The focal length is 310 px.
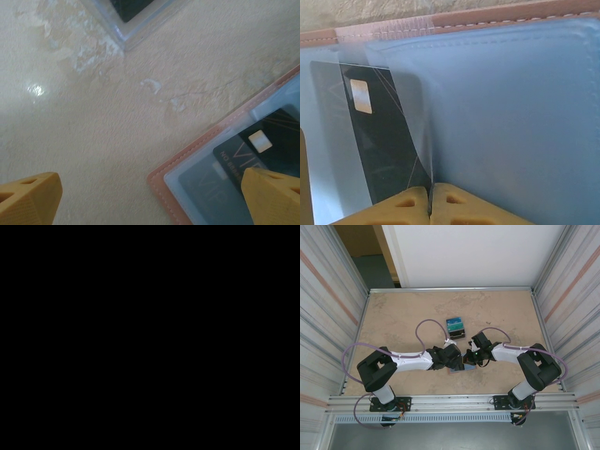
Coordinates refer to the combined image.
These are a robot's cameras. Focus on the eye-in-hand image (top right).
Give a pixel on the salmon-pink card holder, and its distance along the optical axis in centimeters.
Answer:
[495, 16], 6.9 centimeters

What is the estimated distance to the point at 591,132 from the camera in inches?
2.57

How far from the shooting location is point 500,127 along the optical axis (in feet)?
0.255

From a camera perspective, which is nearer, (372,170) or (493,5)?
(493,5)

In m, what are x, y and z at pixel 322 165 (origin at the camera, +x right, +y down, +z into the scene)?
(-0.060, 0.025, 0.142)

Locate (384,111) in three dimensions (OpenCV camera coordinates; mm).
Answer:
(-22, 0, 102)

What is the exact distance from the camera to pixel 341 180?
0.136 m

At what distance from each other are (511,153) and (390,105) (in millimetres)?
42

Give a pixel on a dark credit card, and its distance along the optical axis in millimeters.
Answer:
[377, 131], 108 millimeters

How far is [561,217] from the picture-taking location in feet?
0.256

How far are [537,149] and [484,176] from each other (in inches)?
0.76

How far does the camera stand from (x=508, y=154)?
0.080 metres

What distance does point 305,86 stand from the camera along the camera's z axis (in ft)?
0.414

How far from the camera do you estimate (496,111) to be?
0.077 m

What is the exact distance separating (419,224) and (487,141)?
2.7cm

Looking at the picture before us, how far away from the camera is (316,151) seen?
14.1 cm

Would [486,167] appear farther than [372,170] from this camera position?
No

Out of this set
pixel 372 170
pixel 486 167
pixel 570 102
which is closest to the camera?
pixel 570 102
